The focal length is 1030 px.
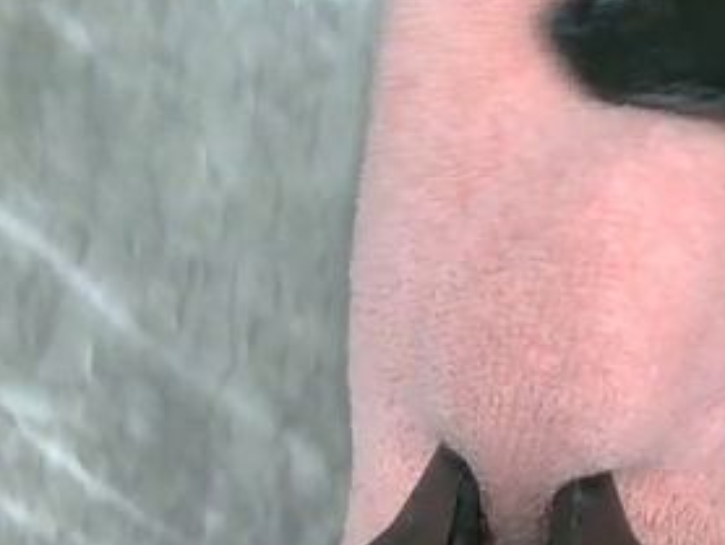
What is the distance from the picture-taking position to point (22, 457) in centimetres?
20.8

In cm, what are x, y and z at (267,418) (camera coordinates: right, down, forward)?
(-1.7, 2.8, 19.8)

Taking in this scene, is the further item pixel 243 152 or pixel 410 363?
pixel 243 152

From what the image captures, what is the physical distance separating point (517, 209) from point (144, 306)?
0.306 ft

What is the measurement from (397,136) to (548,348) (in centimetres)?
3.5

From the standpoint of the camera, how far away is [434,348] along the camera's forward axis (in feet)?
0.439

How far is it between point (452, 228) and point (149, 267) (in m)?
0.083

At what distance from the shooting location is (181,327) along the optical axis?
0.199 m

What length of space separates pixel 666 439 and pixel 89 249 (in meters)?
0.115

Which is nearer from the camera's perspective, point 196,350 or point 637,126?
point 637,126

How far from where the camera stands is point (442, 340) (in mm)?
133

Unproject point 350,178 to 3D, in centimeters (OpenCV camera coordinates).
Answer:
(-0.2, -1.7, 18.9)

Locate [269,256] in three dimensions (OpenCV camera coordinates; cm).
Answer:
(-1.6, -0.3, 19.4)

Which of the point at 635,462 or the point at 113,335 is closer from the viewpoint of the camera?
the point at 635,462

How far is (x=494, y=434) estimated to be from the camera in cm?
12.7

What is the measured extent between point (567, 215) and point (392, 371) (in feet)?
0.106

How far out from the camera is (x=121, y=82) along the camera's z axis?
194 mm

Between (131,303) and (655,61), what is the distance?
11.5 cm

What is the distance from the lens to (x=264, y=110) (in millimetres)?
190

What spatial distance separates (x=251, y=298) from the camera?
7.69 inches

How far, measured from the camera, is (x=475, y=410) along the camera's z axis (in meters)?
0.129
